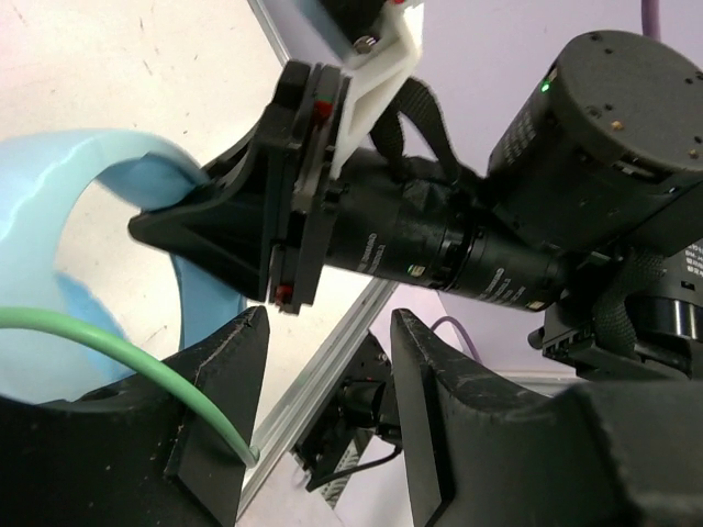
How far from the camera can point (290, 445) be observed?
1.624ft

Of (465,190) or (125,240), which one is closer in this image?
(465,190)

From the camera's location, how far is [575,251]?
0.167 meters

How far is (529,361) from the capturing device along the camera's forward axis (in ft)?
2.496

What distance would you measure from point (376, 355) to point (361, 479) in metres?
0.170

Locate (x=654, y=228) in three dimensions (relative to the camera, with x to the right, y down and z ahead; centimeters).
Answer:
(11.0, -1.4, 15.0)

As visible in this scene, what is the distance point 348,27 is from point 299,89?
52mm

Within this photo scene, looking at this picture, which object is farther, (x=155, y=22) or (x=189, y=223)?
(x=155, y=22)

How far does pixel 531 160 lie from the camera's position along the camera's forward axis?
0.143m

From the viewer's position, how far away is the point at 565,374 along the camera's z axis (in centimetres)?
72.3

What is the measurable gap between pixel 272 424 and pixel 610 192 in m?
0.443

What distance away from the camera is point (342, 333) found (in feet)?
1.998

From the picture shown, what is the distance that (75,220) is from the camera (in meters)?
0.360

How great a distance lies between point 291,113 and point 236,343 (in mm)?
90

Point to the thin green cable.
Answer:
(110, 350)

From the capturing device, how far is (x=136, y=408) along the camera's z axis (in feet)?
0.204

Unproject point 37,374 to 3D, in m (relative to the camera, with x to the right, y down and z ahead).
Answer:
(-0.064, 0.023, 0.090)

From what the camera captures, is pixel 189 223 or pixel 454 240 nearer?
pixel 454 240
